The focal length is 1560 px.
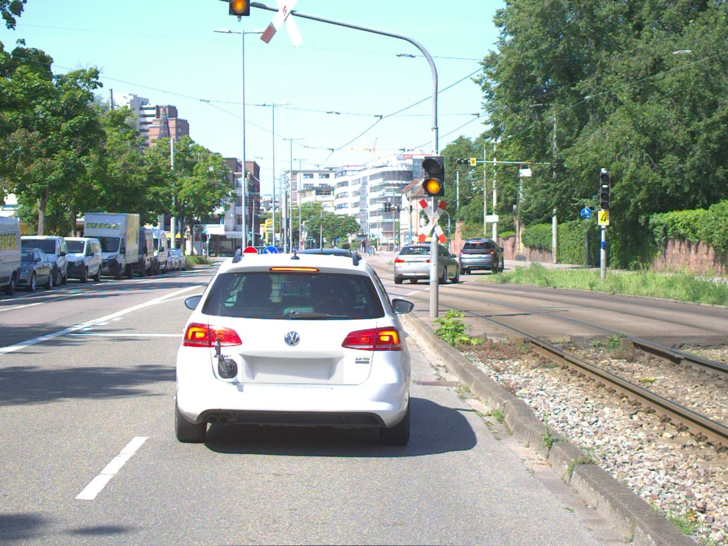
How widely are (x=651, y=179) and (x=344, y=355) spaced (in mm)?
57769

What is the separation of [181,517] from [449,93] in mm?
21610

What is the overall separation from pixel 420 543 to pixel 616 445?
405 cm

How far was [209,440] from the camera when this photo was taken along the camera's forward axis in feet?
37.4

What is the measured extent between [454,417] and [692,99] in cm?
5731

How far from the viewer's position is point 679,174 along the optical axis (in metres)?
66.2

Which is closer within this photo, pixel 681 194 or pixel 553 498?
pixel 553 498

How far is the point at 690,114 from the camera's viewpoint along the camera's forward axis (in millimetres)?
67481

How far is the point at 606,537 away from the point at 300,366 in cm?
308

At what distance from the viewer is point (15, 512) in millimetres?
8793

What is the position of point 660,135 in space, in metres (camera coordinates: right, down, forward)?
(12.66, -5.84, 66.75)

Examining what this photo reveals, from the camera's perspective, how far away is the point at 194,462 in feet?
36.1

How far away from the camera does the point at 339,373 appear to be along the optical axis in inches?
430

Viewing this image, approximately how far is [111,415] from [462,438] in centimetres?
315

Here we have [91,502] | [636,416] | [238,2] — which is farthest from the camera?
[238,2]

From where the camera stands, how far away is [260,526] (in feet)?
27.5

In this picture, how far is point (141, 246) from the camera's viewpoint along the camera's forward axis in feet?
246

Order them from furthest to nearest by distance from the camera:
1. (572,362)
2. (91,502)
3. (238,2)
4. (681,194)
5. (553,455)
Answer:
(681,194) > (238,2) > (572,362) > (553,455) > (91,502)

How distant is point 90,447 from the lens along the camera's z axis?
11439mm

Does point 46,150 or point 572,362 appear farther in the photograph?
point 46,150

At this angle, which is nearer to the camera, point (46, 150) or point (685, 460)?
point (685, 460)

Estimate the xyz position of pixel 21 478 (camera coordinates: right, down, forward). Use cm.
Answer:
(-220, 131, 997)

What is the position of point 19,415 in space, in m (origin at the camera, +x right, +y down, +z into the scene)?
(-3.01, 1.23, 13.56)
